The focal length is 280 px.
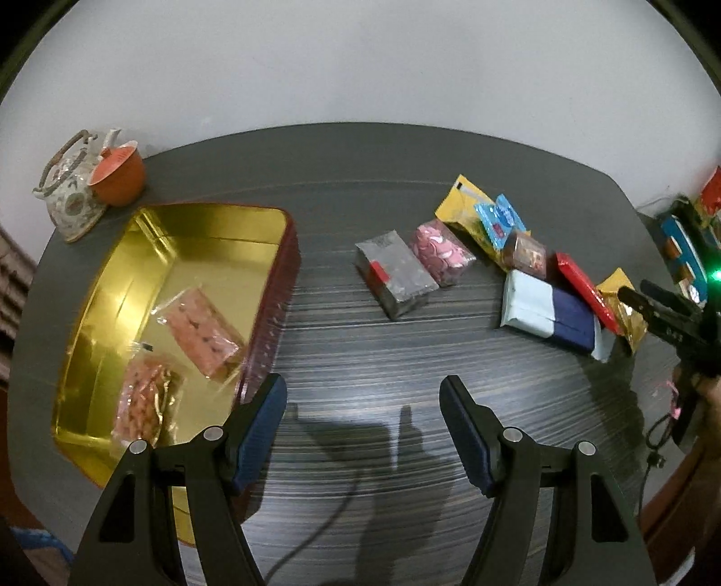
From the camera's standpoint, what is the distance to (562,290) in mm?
213

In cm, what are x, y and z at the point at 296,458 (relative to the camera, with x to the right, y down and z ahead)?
(-4.3, 10.3, 16.3)

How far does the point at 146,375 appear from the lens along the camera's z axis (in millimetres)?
154

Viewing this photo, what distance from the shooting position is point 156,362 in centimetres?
16.5

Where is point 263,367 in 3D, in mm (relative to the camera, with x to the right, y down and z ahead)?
(-63, 40, 168)

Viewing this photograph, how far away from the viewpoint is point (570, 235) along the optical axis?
0.908ft

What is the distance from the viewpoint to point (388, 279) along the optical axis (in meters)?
0.20

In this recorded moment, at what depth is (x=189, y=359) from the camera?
0.609 feet

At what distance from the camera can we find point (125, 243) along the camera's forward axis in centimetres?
18.7

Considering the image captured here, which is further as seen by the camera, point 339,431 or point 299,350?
point 299,350

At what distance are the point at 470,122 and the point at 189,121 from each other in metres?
0.44

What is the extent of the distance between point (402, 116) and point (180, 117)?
343 mm

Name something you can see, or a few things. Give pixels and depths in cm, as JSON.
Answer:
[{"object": "dark desk", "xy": [361, 361], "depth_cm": 19.7}, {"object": "gold tin", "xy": [189, 221], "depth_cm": 21.2}]

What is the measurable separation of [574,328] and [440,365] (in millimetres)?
136

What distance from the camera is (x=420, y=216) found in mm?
264

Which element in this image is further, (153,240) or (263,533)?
(153,240)

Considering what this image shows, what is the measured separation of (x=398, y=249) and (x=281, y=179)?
17.0 centimetres
